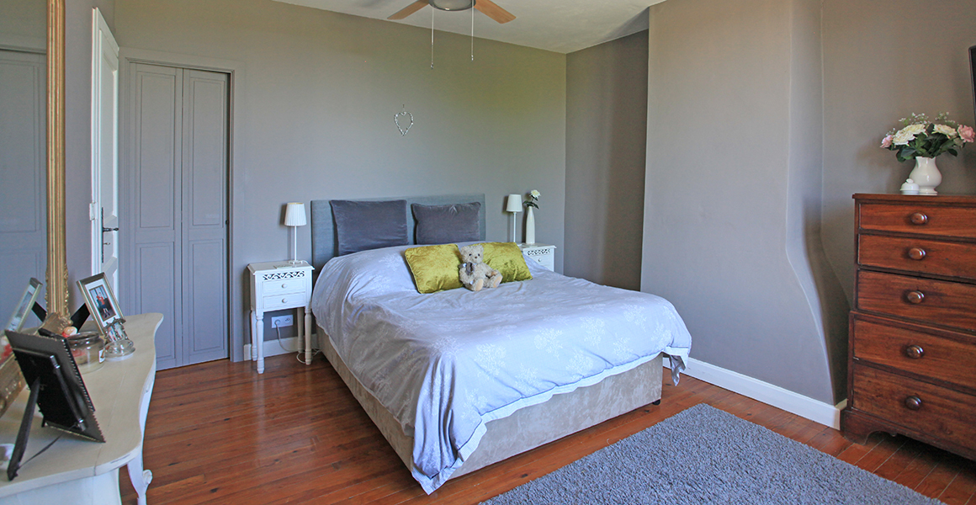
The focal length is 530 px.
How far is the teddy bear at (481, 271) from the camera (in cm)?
344.7
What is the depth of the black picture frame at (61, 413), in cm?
109.4
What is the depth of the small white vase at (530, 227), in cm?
488.7
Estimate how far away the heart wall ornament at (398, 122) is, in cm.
427.7
